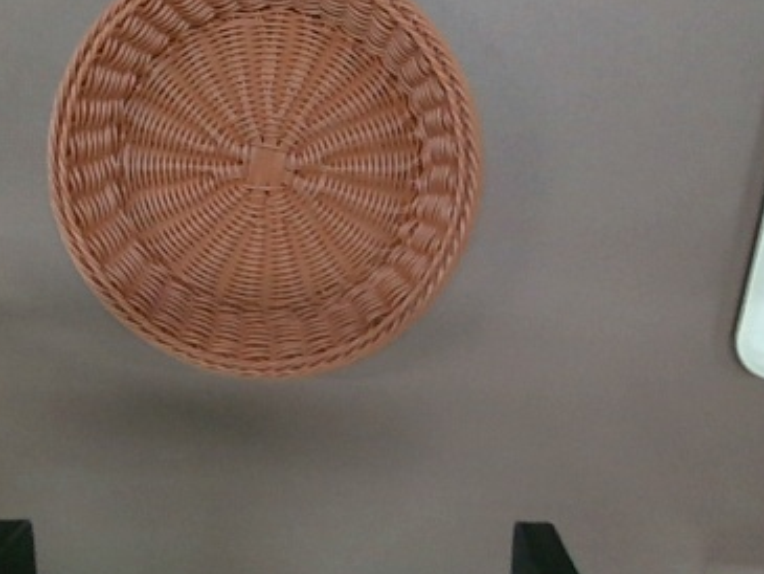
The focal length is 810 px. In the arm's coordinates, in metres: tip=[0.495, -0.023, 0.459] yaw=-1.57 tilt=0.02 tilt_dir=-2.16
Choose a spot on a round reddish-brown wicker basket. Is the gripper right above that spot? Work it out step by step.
Round reddish-brown wicker basket: pixel (264, 156)
Spot straight below the gripper: (308, 237)
Offset right in the picture ≈ -0.030 m
Offset up in the picture ≈ 0.060 m
Picture right, in the arm's axes = (cos(yaw), sin(yaw)) = (cos(-1.57), sin(-1.57)) = (0.001, -1.000)
Picture up, in the arm's axes = (-sin(yaw), cos(yaw)) = (1.000, 0.001)
Move = offset right × picture right + offset up × picture up = -0.030 × (0.001, -1.000) + 0.060 × (1.000, 0.001) = (0.060, 0.030) m
Goal = tip + move = (0.495, -0.023) + (0.060, 0.030) = (0.555, 0.007) m
Length of the move = √(0.060² + 0.030²) = 0.067 m
Lined up (within 0.02 m)? 0.067 ≥ 0.02, so no
